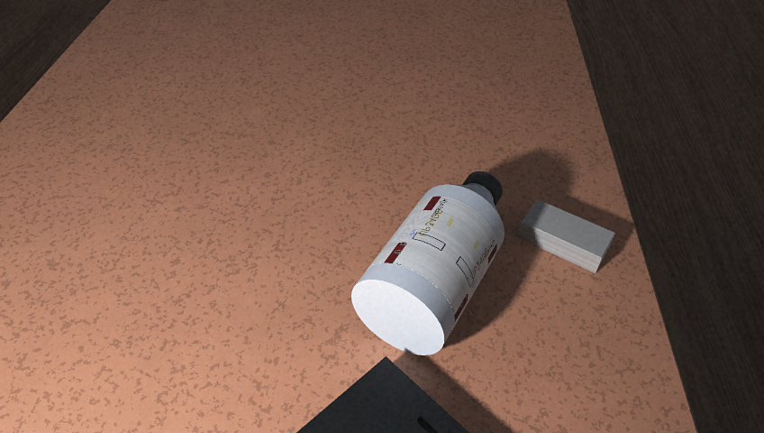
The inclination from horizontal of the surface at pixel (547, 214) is 0°.
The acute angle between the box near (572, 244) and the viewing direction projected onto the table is 56°.
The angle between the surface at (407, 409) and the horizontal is 0°.
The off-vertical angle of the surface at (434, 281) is 61°.
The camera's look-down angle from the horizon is 46°.
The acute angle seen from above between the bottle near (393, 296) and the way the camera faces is 29°.
